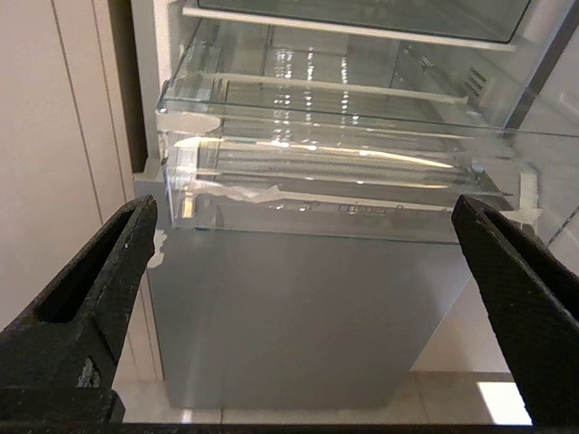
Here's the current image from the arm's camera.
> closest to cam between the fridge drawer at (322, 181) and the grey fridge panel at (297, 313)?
fridge drawer
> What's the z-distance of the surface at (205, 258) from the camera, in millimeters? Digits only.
661
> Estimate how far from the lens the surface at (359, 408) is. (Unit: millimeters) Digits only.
1088
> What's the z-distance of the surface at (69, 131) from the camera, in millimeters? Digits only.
587
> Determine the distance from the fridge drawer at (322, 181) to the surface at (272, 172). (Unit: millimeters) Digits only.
52
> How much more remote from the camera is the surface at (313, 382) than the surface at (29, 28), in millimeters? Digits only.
490
